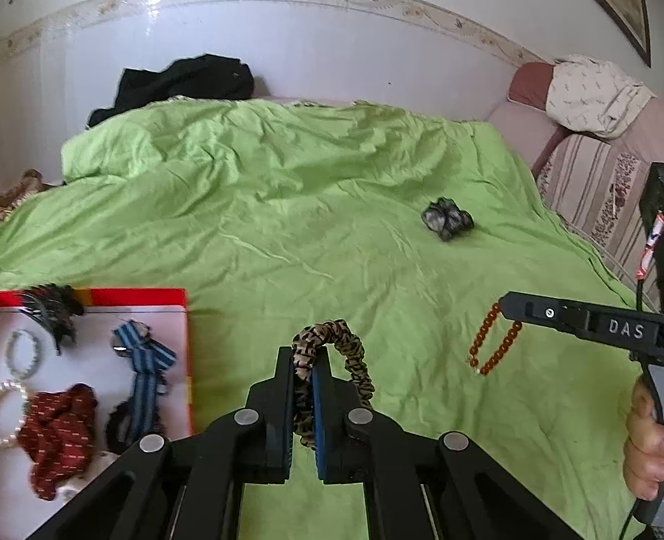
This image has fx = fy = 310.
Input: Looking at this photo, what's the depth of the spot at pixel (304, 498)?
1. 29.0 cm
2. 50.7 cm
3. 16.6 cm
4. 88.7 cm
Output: 3.
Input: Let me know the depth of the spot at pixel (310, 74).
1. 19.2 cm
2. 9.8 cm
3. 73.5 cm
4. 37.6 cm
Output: 3.
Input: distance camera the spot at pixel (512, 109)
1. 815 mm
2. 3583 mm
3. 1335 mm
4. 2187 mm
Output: 1.
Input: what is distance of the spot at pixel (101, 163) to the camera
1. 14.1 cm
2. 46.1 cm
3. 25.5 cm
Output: 2.
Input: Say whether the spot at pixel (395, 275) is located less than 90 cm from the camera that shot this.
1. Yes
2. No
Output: 1.
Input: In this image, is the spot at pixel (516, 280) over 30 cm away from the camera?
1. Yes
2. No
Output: 1.
